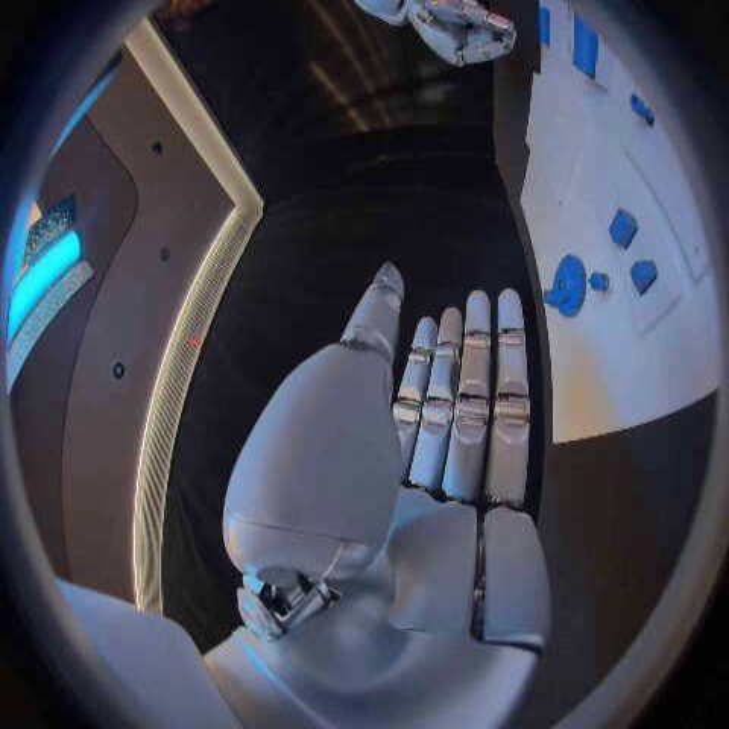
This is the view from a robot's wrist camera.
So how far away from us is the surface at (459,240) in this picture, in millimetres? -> 735
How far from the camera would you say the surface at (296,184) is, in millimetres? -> 1365
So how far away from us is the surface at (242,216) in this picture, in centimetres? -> 136.6
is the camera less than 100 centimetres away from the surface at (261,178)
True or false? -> False
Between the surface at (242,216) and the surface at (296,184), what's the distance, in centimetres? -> 50.8
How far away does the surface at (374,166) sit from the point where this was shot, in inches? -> 44.7
